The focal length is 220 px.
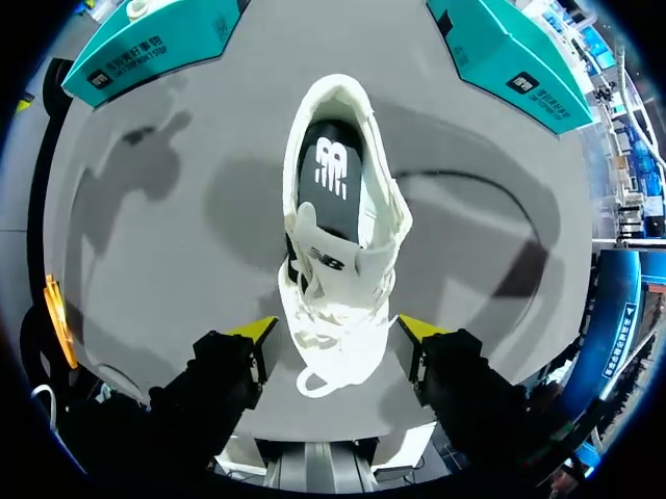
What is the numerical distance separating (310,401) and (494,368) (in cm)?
33.1

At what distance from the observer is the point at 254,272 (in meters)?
0.236

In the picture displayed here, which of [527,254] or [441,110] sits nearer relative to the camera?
[441,110]

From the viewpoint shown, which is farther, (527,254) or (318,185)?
(527,254)

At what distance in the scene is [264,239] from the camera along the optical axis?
0.778 ft

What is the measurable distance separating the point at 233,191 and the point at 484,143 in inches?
14.39

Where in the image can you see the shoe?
[338, 282]

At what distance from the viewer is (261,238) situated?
0.237 meters

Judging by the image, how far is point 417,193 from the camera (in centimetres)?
25.6

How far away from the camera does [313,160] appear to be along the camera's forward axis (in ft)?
0.647

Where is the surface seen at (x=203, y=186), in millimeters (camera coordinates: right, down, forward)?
(-163, -65, 227)

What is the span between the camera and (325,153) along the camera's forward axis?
0.197 m

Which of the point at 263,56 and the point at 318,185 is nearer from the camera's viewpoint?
the point at 318,185

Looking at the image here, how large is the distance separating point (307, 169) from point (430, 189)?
157 millimetres

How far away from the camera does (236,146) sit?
9.08 inches

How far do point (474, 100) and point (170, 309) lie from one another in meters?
0.564

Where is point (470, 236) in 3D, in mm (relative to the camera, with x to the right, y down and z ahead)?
(184, -5, 266)

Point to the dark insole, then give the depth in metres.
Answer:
(334, 171), 0.201 metres

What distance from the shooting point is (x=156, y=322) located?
0.717ft

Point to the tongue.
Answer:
[323, 250]
